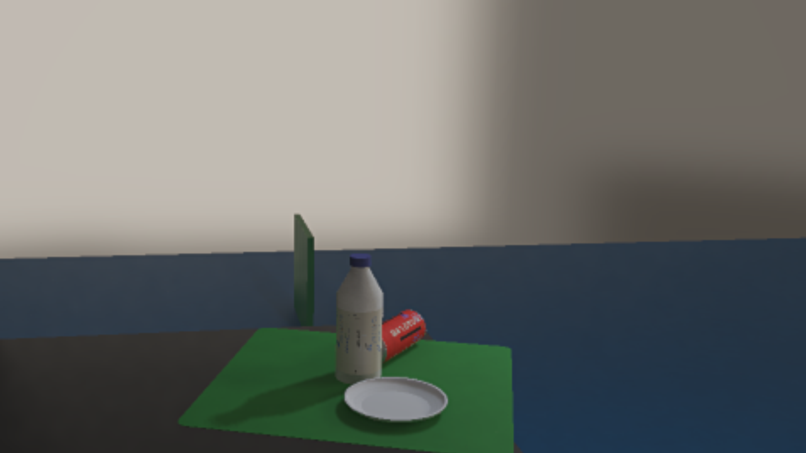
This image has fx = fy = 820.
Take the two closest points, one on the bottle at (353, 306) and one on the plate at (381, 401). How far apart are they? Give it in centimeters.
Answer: 1.5
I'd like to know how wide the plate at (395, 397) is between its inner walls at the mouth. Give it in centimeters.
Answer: 12.9
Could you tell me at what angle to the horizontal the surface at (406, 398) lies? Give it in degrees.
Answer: 2
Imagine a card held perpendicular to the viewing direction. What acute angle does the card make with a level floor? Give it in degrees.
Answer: 78
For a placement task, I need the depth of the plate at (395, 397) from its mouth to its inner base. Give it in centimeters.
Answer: 1.2
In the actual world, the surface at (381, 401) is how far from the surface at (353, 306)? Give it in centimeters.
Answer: 13.3
